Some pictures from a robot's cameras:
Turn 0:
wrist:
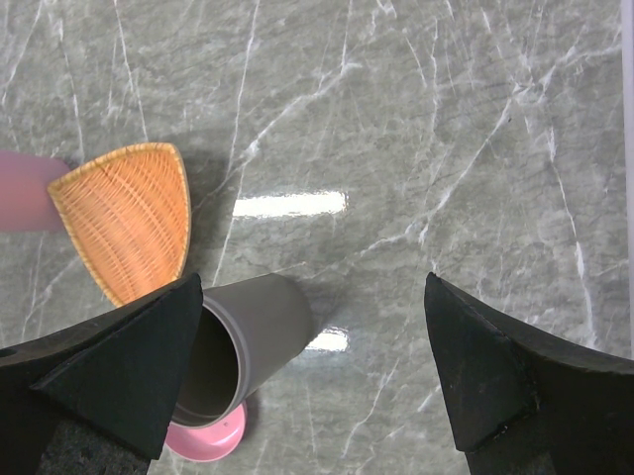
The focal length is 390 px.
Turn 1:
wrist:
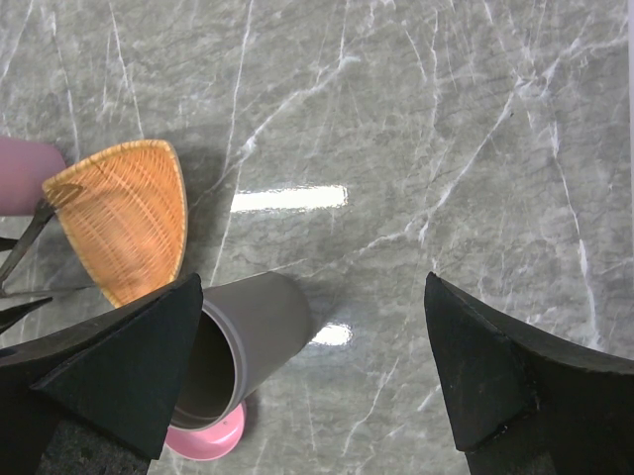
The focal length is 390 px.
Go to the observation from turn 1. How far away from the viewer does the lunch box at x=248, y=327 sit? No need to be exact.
~12 in

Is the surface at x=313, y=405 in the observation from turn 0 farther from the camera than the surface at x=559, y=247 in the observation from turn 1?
Yes

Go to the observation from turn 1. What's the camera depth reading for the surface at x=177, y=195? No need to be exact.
~17 in

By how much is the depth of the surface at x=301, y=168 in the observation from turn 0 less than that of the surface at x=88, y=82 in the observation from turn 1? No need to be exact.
3 in

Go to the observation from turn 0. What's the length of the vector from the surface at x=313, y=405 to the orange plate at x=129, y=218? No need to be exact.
~13 in

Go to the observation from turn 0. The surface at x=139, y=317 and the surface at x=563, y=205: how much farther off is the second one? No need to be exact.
~10 in

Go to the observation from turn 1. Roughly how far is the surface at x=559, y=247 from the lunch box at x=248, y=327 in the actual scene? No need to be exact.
~11 in

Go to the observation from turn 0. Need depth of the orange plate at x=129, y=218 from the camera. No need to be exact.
~20 in

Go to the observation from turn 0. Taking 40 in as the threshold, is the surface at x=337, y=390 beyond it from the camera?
No

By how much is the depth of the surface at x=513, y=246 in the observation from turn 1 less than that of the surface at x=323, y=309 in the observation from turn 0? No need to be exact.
3 in

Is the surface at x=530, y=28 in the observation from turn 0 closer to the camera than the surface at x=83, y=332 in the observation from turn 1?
No

